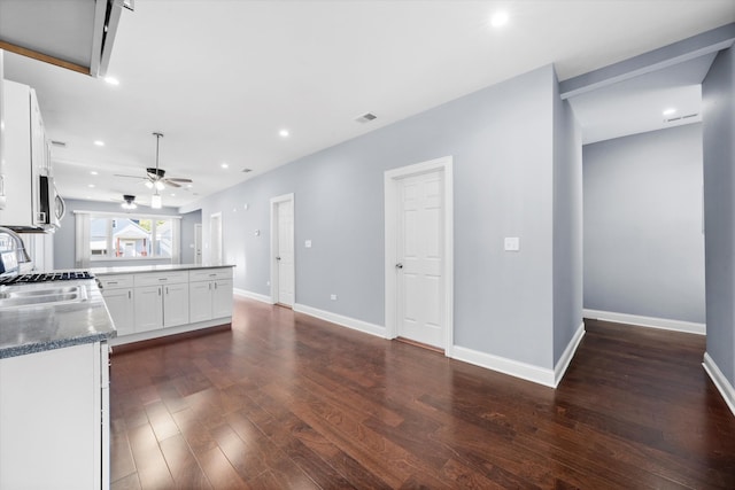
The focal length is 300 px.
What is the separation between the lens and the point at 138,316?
3.64 meters

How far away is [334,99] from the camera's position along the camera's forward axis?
3.15m

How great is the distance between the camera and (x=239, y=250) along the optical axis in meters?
7.18

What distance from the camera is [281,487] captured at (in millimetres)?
1476

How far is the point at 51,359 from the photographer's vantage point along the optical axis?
3.20 feet

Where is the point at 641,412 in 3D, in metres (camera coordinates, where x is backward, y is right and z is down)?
(-2.10, 1.94, 1.19)

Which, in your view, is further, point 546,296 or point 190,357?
point 190,357

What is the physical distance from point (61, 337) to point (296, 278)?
4.35 meters

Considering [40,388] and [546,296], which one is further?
[546,296]

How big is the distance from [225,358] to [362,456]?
2.06m

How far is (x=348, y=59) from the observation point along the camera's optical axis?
2.46 metres

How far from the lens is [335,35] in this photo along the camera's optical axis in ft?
7.13

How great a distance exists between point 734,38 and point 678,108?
1.60 meters

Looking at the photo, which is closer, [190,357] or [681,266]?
[190,357]

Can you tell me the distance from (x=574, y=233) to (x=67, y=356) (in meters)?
4.27

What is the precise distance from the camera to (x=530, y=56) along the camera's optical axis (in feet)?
7.94

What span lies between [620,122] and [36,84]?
21.0 feet

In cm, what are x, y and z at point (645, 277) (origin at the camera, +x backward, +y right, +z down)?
(-416, 391, 45)

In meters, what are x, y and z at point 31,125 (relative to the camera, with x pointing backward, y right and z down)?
(-2.01, -2.28, -0.81)

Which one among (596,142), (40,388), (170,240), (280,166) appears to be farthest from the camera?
(170,240)

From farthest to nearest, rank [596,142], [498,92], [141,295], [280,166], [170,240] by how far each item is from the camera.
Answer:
1. [170,240]
2. [280,166]
3. [596,142]
4. [141,295]
5. [498,92]

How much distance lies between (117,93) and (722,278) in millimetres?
5666

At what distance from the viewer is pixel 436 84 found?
2.84 m
